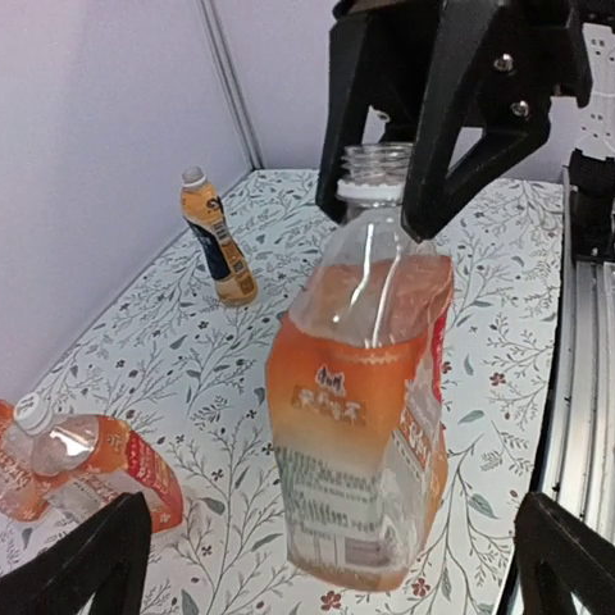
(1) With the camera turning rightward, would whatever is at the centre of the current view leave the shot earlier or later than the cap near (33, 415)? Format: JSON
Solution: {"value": "later"}
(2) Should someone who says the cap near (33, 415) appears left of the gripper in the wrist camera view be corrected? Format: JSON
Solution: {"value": "no"}
